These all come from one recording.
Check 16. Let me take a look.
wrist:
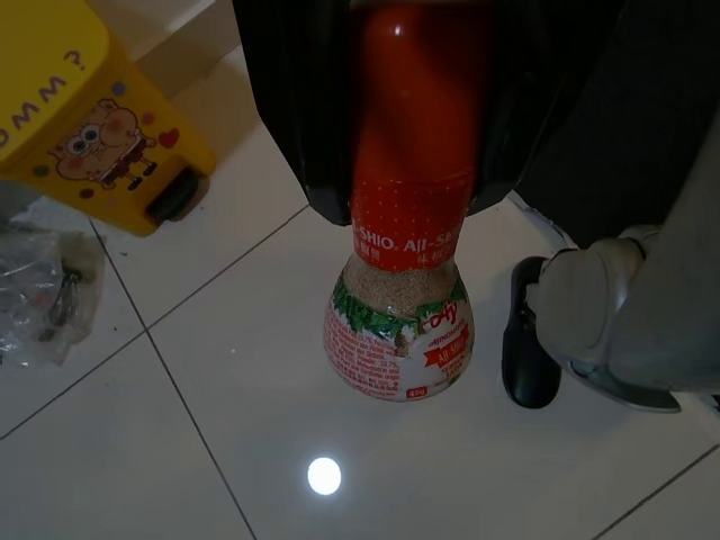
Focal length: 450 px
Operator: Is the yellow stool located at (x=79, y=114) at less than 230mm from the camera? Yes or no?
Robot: no
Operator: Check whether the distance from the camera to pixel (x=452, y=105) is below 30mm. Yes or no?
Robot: no
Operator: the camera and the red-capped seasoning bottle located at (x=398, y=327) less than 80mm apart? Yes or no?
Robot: no
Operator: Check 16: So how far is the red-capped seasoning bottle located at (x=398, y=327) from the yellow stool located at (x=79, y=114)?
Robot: approximately 480mm
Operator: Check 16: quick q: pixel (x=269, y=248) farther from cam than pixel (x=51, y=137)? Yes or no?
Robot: yes
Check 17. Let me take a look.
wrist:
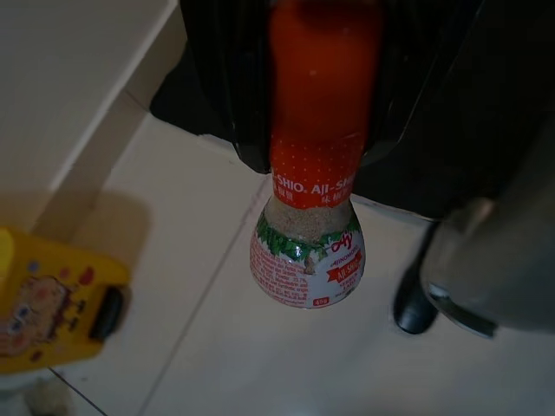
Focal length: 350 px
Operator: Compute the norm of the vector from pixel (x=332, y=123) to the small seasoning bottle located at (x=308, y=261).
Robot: approximately 48mm
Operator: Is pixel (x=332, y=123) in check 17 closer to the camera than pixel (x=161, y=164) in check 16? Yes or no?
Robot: yes
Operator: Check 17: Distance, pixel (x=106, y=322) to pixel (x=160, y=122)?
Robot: approximately 388mm
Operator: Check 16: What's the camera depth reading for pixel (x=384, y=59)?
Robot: approximately 63mm
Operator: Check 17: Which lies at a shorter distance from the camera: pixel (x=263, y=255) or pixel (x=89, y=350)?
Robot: pixel (x=263, y=255)
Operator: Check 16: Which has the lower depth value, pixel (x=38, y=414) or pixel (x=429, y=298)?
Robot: pixel (x=429, y=298)
